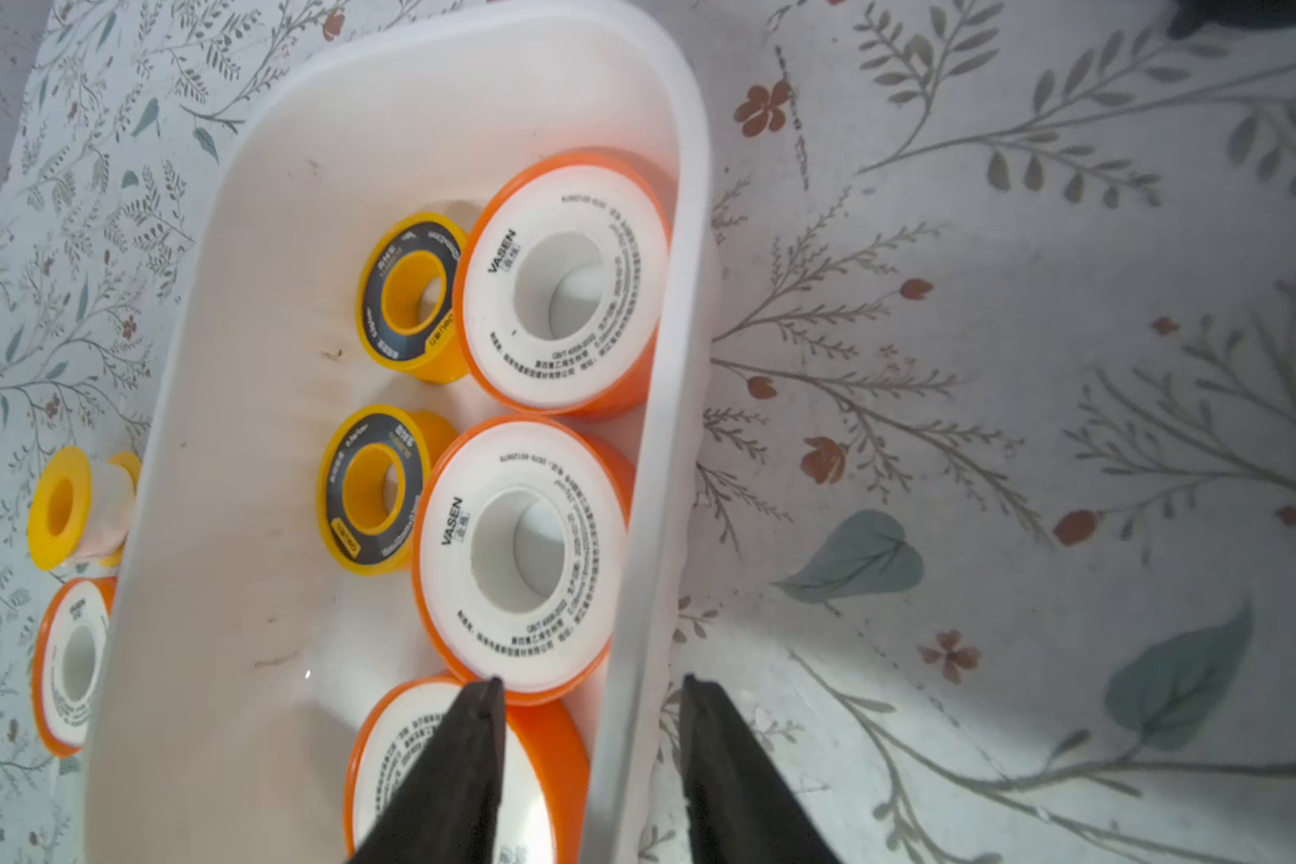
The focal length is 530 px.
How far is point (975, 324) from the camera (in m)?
0.13
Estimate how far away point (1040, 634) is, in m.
0.12
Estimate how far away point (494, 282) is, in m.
0.17
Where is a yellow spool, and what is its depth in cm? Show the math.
Pixel: (387, 440)
Endpoints: (343, 565), (403, 411)
Span in the image = sqrt((403 - 343)^2 + (565 - 411)^2) = 165 px
Actual span ≈ 5.4 cm
Depth = focal length * actual span / span in the image = 530 * 5.4 / 165 = 17.3 cm
